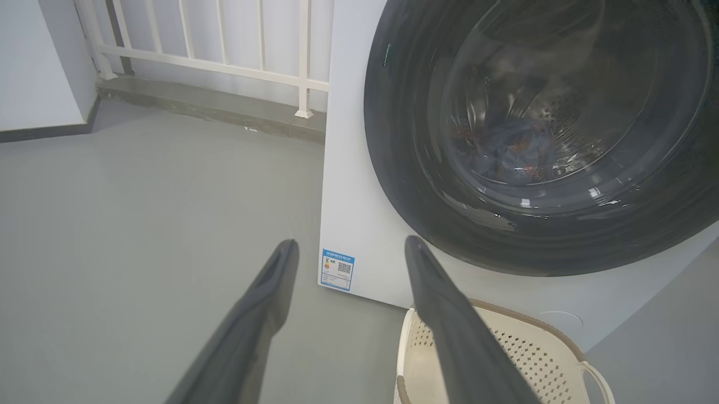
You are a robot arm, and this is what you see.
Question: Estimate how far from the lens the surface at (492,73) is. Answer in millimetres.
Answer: 350 mm, roughly.

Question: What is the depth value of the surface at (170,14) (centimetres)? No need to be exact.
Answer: 104 cm.

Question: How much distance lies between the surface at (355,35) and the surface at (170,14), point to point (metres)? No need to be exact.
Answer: Best guess: 1.17 m.

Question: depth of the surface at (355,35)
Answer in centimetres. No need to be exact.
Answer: I'd estimate 32 cm.

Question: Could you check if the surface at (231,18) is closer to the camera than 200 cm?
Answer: yes

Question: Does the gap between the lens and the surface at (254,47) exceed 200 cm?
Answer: no

